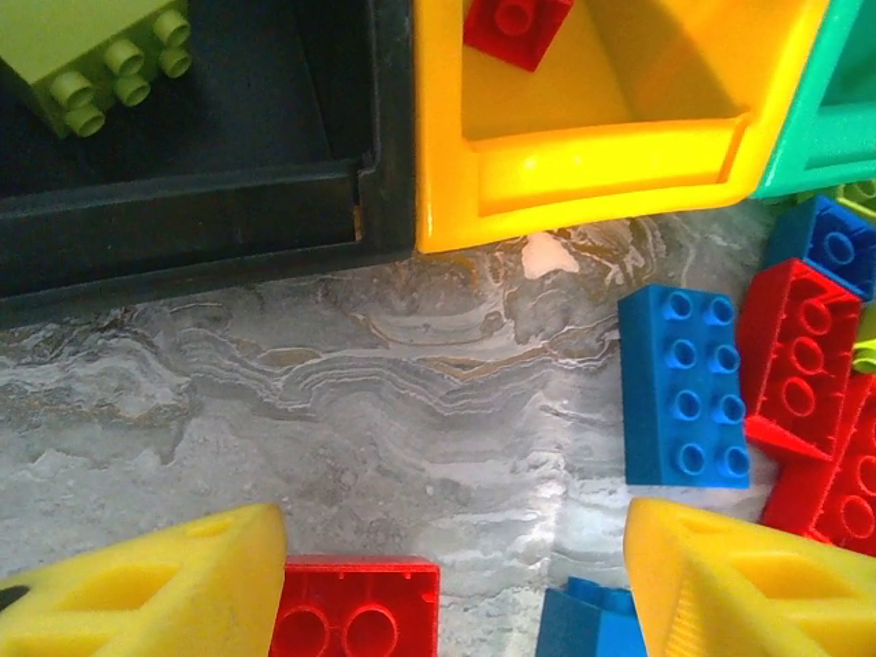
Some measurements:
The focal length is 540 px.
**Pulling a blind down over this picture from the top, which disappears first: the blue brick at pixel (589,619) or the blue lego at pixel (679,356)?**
the blue lego

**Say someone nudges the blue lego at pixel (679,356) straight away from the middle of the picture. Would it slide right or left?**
right

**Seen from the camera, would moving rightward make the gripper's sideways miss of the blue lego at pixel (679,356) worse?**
no

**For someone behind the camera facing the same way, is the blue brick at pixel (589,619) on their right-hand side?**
yes

